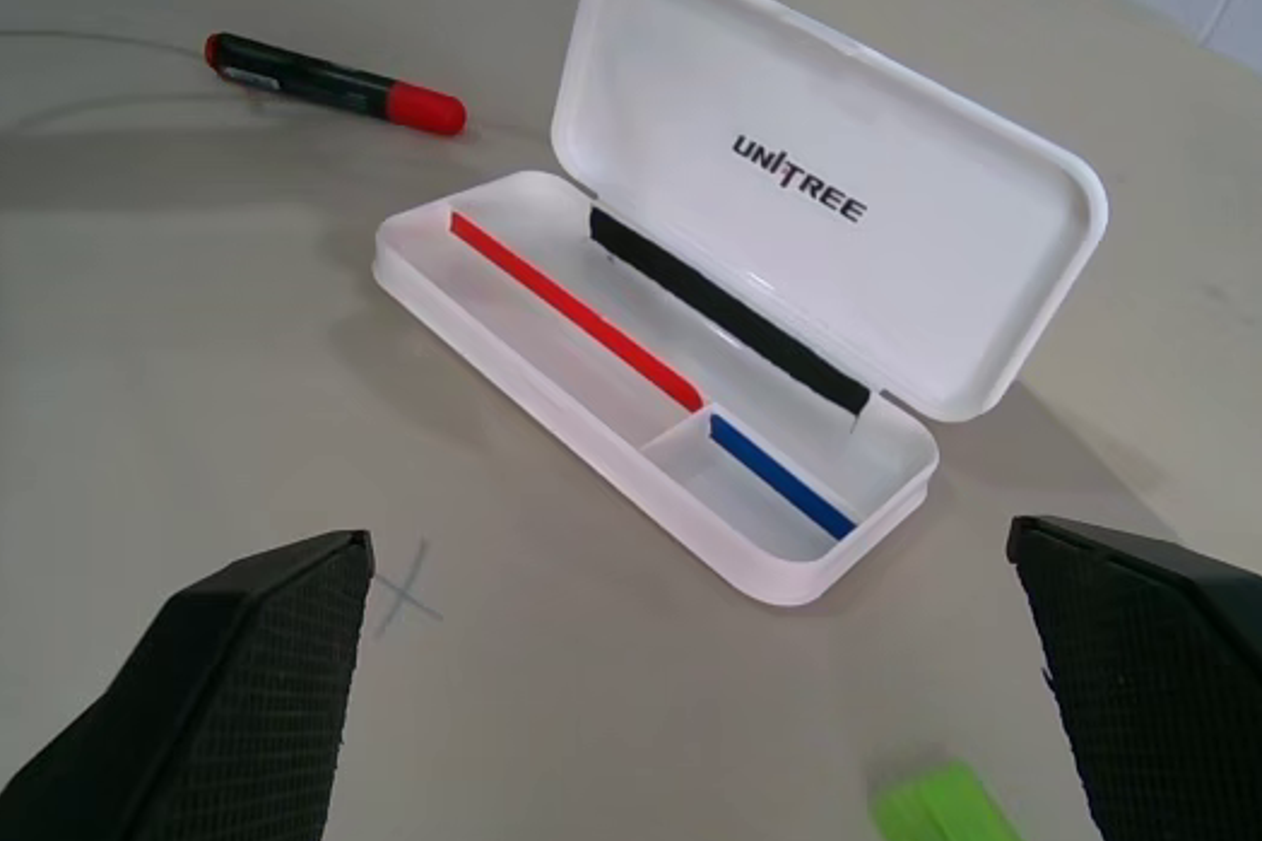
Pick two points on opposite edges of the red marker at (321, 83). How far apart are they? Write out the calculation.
Actual size ≈ 11.5 cm
Endpoints: (205, 51), (465, 123)
Size in pixels = √((465 - 205)² + (123 - 51)²) = 270 px
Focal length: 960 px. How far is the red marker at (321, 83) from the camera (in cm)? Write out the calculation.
Distance = focal length × actual size / size in pixels = 960 × 11.5 / 270 = 40.9 cm
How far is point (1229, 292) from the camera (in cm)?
41.3
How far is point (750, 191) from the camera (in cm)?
29.9
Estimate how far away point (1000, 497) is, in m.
0.294
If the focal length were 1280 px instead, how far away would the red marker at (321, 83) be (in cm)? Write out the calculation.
Distance = focal length × actual size / size in pixels = 1280 × 11.5 / 270 = 54.5 cm
